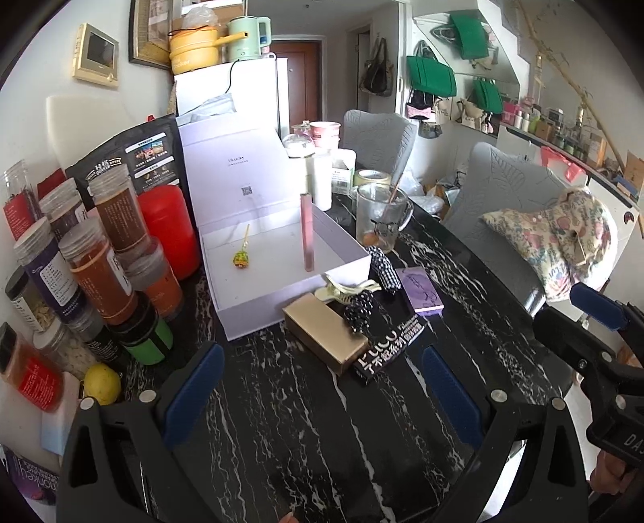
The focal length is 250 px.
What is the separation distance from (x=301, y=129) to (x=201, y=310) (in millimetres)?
778

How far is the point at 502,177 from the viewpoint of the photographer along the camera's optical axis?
50.6cm

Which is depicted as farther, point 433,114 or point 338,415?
point 433,114

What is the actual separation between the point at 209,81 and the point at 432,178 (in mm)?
2168

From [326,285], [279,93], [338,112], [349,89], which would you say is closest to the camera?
[326,285]

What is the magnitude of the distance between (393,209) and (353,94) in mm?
3145

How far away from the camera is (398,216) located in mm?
382

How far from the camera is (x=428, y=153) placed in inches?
79.12

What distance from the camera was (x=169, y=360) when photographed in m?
0.27

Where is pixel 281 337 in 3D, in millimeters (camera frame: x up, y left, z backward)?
(-84, 52, -311)

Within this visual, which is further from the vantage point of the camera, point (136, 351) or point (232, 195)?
point (232, 195)

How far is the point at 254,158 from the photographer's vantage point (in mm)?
477

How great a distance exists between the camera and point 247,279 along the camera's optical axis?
386 millimetres

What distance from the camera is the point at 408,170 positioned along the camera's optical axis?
2.05m

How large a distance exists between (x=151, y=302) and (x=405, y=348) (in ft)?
1.08

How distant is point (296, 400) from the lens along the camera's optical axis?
24.6 centimetres

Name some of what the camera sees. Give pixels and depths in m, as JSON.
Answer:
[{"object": "cream clip", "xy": [345, 291], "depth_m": 0.332}, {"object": "gold case", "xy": [326, 334], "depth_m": 0.271}, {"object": "lollipop", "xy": [240, 258], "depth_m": 0.391}, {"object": "black carton", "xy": [389, 350], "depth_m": 0.273}, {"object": "white box", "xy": [282, 258], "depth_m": 0.427}, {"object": "black marbled desk", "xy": [290, 443], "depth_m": 0.209}]

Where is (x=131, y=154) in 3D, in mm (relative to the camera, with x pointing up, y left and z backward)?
(211, 339, -308)
